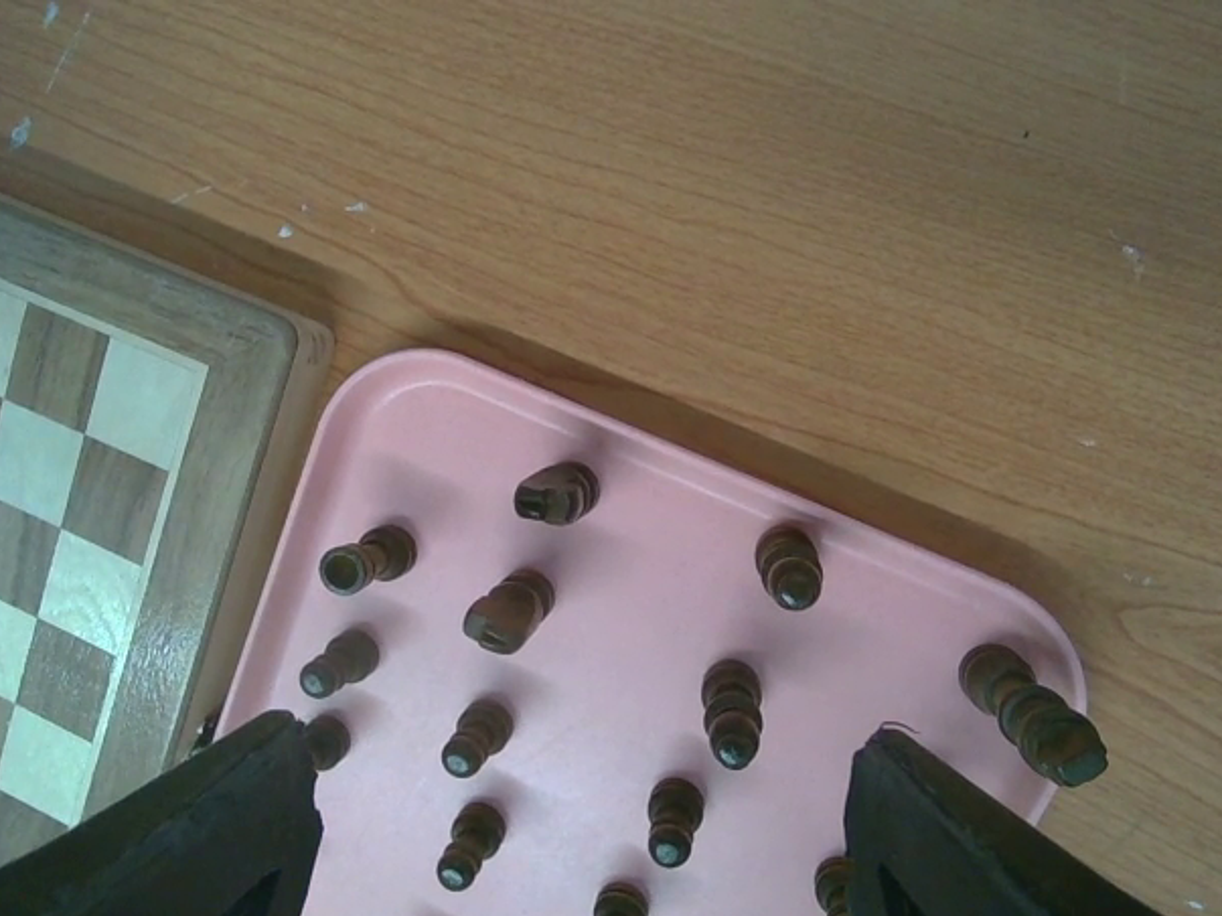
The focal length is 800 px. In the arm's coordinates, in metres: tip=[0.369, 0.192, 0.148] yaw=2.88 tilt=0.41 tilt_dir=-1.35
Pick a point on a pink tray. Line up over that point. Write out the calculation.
Pink tray: at (426, 444)
Going straight down, the gripper lands at: (681, 565)
Error right in the image ≈ -0.076 m
Error up in the image ≈ 0.033 m
Image right, in the arm's axes = (cos(yaw), sin(yaw)) = (cos(2.88), sin(2.88)) = (-0.966, 0.259)
Image up, in the arm's axes = (-sin(yaw), cos(yaw)) = (-0.259, -0.966)
Move = error right * image right + error up * image up = -0.076 * (-0.966, 0.259) + 0.033 * (-0.259, -0.966) = (0.065, -0.052) m
New position = tip + move = (0.369, 0.192) + (0.065, -0.052) = (0.434, 0.140) m
Distance to move = sqrt(0.065^2 + (-0.052)^2) = 0.083 m
Lined up before moving (within 0.02 m)? 0.083 >= 0.02, so no
